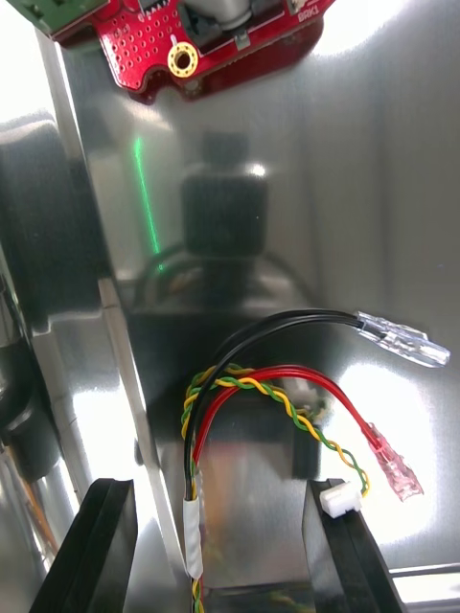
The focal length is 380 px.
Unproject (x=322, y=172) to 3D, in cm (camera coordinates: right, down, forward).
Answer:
(2.4, -3.2, 8.9)

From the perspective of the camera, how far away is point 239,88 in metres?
0.085

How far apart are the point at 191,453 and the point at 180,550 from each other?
4.0 centimetres

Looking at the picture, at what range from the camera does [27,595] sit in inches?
4.07

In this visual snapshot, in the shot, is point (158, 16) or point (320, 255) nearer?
point (158, 16)

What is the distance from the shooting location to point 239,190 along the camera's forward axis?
9.1 centimetres

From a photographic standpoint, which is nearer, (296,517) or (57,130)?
(57,130)

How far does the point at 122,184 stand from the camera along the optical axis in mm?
91

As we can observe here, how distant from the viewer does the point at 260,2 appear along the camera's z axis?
0.064m

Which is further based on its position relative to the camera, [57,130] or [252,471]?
[252,471]

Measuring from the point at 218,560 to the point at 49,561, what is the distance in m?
0.051

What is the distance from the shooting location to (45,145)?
89 millimetres

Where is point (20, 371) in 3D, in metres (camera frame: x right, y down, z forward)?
(-0.054, 0.017, 0.100)

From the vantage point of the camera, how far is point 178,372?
10.4 cm

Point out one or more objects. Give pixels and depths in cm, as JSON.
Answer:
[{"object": "circuit board", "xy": [189, 41], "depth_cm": 7.2}]

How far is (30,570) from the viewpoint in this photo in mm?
104

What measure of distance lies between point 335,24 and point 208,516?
0.440 ft

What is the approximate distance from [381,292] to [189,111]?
0.065m
